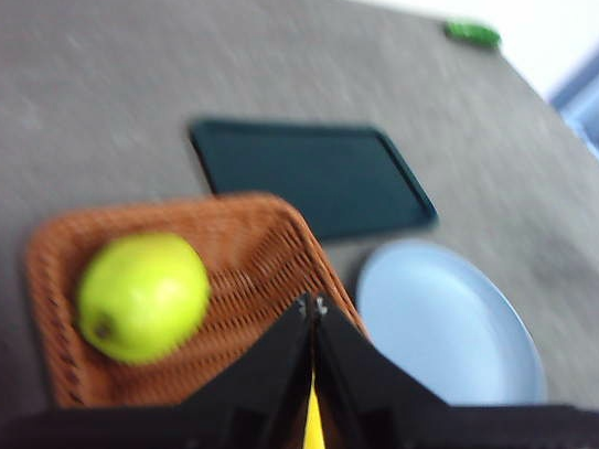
Would a 0.03 m slot accommodate the green apple widthwise? Answer yes or no. Answer: no
Find the distance between the light blue plate and the camera. Answer: 0.495 m
Could you estimate how far the green apple is from the camera? Answer: 0.283 m
